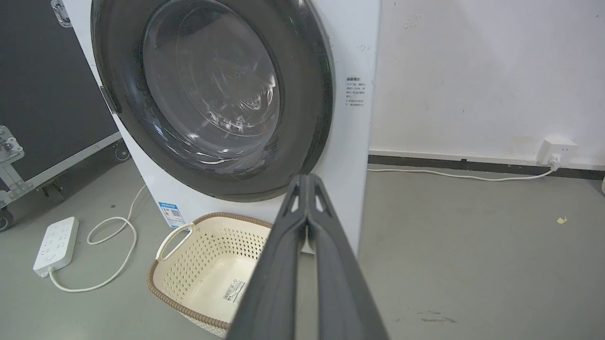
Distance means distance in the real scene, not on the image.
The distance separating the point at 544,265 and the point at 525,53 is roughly 25.1in.
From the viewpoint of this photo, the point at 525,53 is 27.3in away.
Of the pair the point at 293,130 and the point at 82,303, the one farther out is the point at 82,303.
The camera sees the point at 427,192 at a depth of 33.7in.
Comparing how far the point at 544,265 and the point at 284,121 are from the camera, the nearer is the point at 284,121.
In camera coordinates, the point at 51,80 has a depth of 33.9in.
